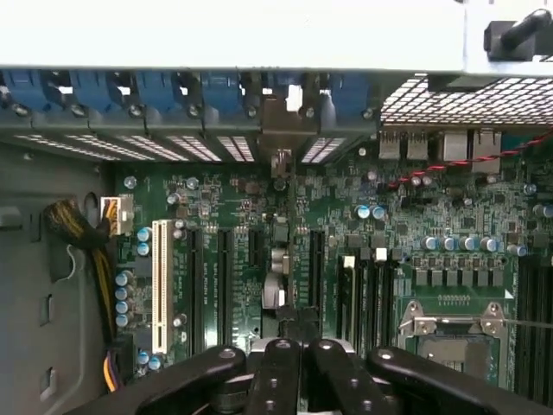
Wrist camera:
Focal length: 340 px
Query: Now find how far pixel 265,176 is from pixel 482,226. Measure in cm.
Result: 15.0 cm.
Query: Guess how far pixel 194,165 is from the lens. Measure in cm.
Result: 22.5 cm.
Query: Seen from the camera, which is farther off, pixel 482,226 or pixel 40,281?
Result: Pixel 482,226.
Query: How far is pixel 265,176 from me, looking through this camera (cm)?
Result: 22.5 cm.
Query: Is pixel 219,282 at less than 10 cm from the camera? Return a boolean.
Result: False
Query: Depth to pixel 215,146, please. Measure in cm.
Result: 15.6 cm.
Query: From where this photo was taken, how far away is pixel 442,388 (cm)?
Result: 8.6 cm.
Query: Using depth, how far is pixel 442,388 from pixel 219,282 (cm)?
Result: 16.1 cm.
